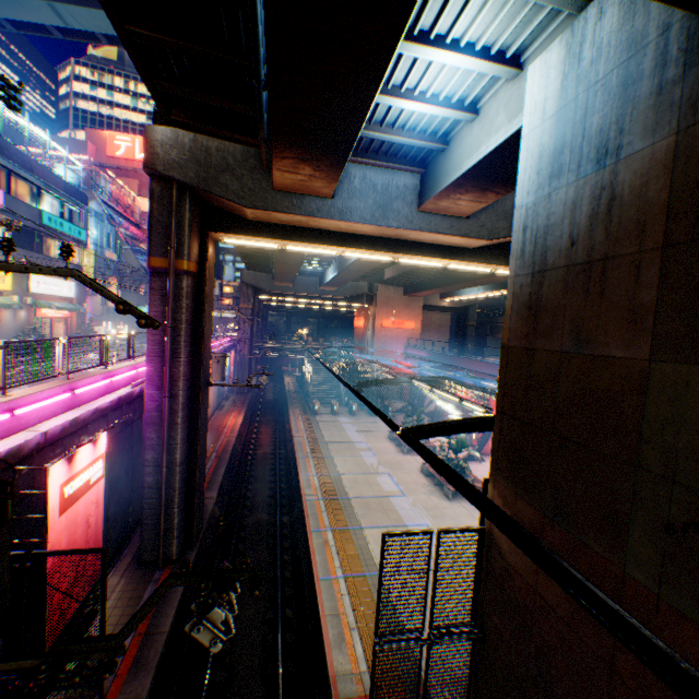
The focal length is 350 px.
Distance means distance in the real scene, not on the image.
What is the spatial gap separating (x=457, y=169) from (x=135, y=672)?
16.3 meters

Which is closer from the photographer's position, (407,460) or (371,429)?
(407,460)

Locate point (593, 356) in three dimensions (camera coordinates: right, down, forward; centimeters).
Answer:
(392, 11, 561)

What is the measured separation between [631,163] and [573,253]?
1452mm

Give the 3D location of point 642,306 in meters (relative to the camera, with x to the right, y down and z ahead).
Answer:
(4.11, -0.60, 4.90)

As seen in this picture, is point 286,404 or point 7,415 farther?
point 286,404

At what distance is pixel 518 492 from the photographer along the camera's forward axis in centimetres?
712

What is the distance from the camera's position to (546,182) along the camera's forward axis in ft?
22.4

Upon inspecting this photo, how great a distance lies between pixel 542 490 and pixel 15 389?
18436 millimetres

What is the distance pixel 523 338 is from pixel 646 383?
256 cm

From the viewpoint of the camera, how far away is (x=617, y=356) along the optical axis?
521cm

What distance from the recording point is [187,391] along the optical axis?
1292cm

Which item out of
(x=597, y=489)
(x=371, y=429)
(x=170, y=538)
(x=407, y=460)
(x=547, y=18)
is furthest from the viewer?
(x=371, y=429)

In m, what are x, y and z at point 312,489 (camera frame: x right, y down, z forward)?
(-2.06, 7.89, 19.64)

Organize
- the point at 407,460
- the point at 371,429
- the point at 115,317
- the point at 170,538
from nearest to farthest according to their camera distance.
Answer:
1. the point at 170,538
2. the point at 407,460
3. the point at 371,429
4. the point at 115,317

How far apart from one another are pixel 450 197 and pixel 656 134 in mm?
7521

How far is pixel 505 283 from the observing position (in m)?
34.2

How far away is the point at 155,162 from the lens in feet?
37.6

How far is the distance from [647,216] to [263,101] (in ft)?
26.6

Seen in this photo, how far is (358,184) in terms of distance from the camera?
1284cm

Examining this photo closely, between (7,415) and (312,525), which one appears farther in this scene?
(312,525)

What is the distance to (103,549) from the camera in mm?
6383

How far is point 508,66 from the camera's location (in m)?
7.68
